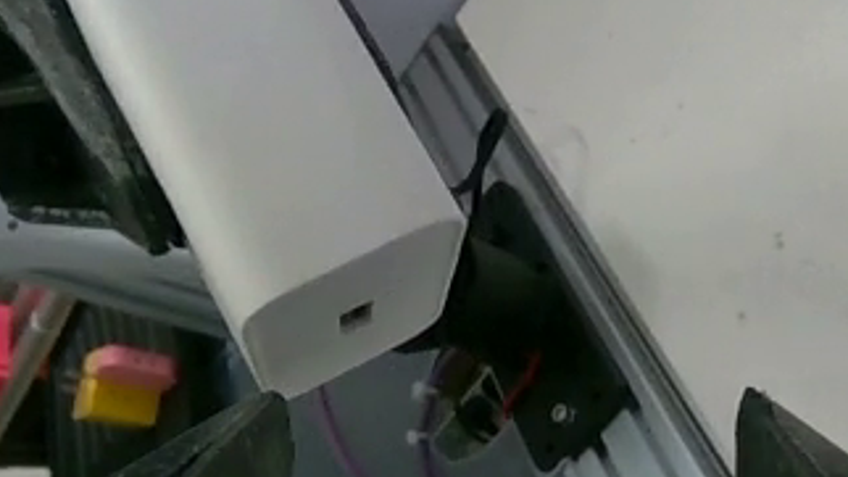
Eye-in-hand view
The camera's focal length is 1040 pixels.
**Need the left-right offset of the plug wrt the fingertips. (Unit: m)**
0.030 metres left.

**Estimate depth: the plug. (Unit: m)**
~0.128 metres.

